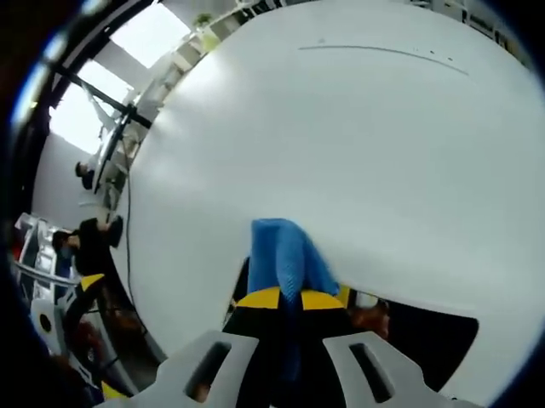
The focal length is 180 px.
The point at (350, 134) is 0.0 inches above the work surface.
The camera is 5.6 inches above the work surface.
